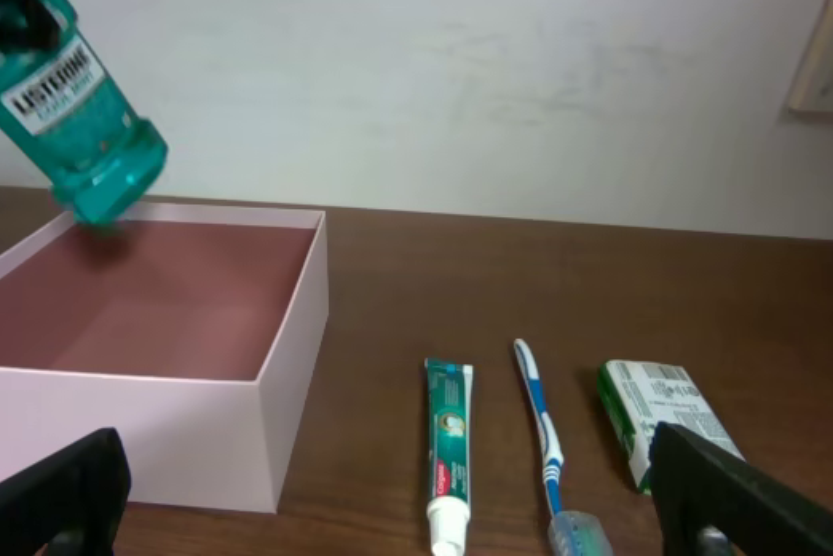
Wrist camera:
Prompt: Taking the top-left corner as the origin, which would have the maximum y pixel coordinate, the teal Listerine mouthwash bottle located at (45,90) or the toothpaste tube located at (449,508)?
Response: the toothpaste tube

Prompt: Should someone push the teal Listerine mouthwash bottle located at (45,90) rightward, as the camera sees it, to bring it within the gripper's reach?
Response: yes

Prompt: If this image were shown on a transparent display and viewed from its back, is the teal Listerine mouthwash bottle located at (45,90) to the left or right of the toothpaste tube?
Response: right

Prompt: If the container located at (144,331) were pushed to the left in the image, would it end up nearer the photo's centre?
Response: no

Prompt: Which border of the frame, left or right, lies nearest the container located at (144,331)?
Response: left

